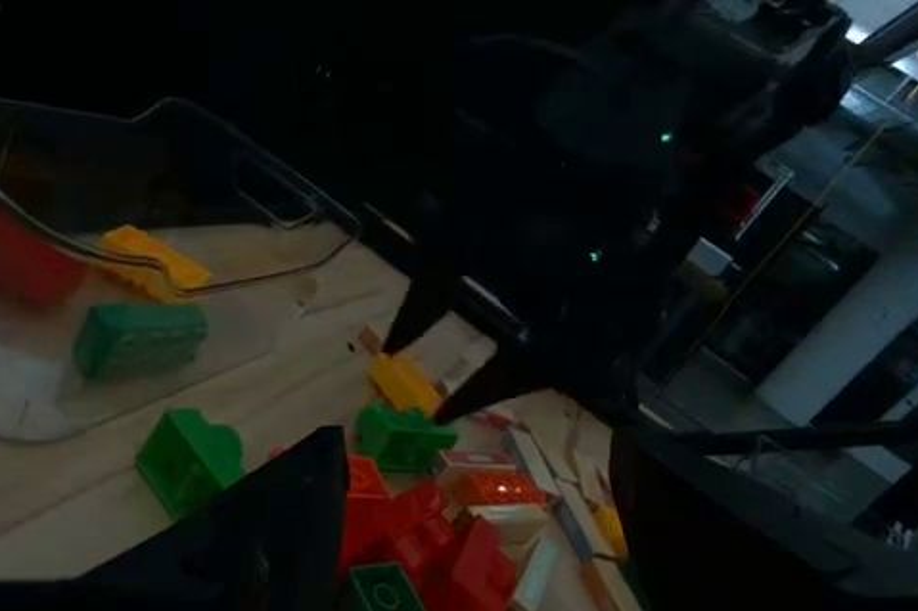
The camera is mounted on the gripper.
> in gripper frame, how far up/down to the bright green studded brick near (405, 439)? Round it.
14 centimeters down
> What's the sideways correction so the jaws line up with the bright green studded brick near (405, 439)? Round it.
3 centimeters to the left
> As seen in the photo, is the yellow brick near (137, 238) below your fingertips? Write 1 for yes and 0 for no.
0
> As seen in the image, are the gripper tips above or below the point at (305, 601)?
above
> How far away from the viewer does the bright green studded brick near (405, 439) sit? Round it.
41 centimeters
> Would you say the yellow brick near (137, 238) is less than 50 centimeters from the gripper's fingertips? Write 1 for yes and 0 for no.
1
